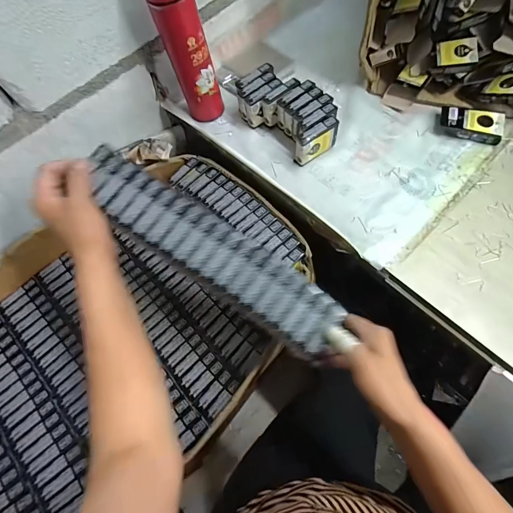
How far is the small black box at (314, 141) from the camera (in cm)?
51.3
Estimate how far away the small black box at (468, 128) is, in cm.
53.1
